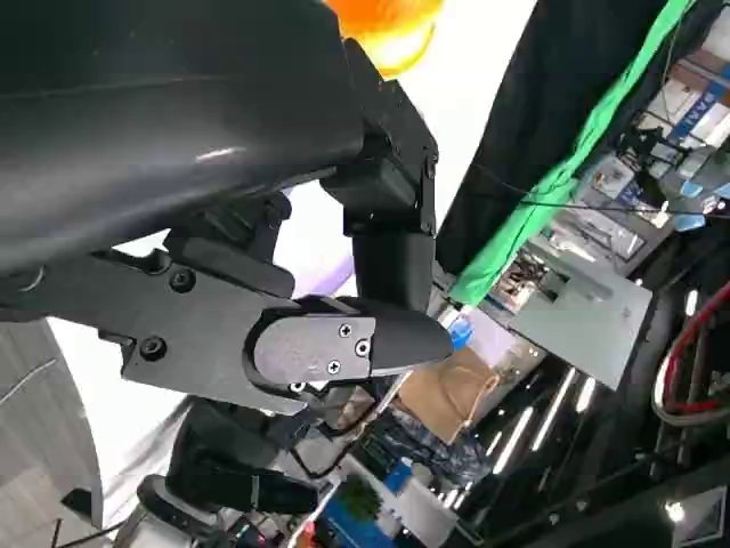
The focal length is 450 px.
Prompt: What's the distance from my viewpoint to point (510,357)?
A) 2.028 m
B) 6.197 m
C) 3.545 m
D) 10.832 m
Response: B)

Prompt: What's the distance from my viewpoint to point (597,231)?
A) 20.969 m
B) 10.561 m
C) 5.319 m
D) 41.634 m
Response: C)

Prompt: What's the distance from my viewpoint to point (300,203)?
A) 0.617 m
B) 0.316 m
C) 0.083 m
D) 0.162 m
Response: B)

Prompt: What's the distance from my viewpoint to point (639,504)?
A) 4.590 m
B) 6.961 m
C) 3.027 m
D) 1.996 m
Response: C)

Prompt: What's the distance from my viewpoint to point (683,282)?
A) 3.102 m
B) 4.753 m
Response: B)

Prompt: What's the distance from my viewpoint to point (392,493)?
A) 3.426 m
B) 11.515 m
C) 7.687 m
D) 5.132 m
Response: D)

